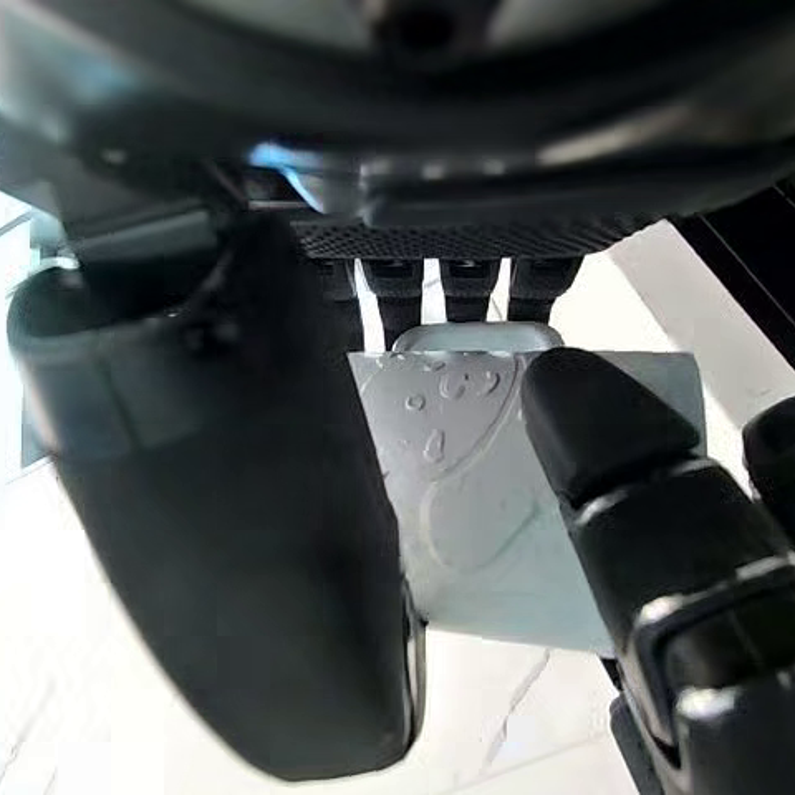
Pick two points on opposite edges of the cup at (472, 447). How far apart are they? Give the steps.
Physical size ≈ 8.1 cm
Edges: (450, 323), (507, 641)
Apparent size = √((507 − 450)² + (641 − 323)²) = 323 px
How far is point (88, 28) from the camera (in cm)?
3.8
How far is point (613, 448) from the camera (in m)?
0.08
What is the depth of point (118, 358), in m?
0.04
